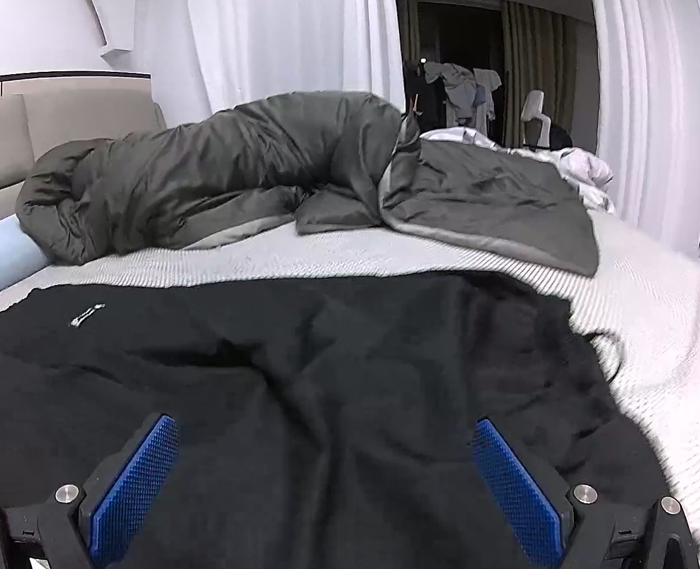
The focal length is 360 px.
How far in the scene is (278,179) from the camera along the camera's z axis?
92.3 centimetres

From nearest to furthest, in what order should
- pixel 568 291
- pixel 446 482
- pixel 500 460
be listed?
pixel 500 460 < pixel 446 482 < pixel 568 291

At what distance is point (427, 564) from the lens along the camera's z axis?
0.13 meters

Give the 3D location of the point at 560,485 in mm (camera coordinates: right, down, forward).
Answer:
(54, 48, 68)

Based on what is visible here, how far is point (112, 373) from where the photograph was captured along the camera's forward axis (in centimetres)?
27.8

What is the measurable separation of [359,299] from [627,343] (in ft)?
1.24

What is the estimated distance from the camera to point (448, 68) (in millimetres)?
3346

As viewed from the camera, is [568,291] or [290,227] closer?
[568,291]

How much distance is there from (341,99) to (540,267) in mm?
684

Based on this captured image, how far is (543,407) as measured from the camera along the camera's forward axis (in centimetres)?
23.3

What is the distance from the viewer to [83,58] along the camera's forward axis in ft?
5.25

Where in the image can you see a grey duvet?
(252, 180)

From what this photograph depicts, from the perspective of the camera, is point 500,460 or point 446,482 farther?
point 446,482

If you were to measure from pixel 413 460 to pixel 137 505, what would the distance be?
0.540 feet

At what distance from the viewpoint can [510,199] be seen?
0.89 m

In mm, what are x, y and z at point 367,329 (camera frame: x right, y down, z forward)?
(17, 43, 337)

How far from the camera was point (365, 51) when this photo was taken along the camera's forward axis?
6.112ft

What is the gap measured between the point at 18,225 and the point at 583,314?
132.2cm
